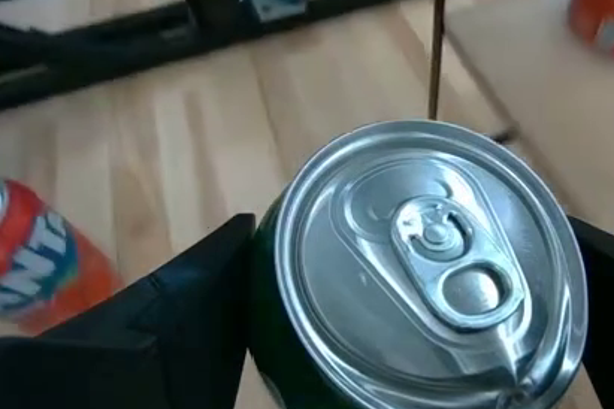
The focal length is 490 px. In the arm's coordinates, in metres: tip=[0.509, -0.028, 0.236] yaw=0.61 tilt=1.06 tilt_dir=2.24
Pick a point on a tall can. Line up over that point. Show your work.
Tall can: pixel (417, 320)
Going straight down, the gripper lands at: (419, 240)
Gap right in the image ≈ -0.001 m
Gap up in the image ≈ -0.025 m
Image right, in the arm's axes = (cos(yaw), sin(yaw)) = (cos(0.61), sin(0.61)) = (0.820, 0.573)
Image up, in the arm's axes = (-sin(yaw), cos(yaw)) = (-0.573, 0.820)
Move = gap right × image right + gap up × image up = -0.001 × (0.820, 0.573) + (-0.025) × (-0.573, 0.820) = (0.014, -0.021) m
Goal = tip + move = (0.509, -0.028) + (0.014, -0.021) = (0.523, -0.049) m
Distance to move = √(0.014² + (-0.021)²) = 0.025 m
Lined up already (within 0.02 m)? 0.025 ≥ 0.02, so no
